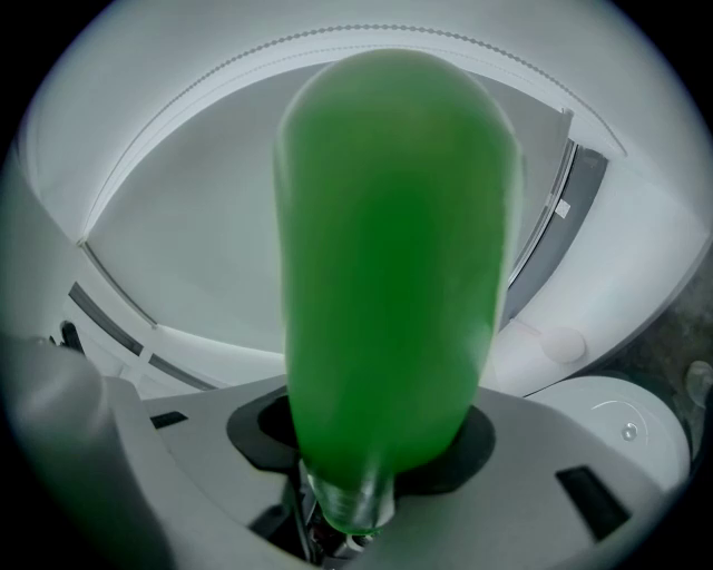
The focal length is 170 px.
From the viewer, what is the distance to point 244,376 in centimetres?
78.9

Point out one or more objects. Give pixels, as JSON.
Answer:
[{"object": "cleaner bottle", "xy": [391, 257]}]
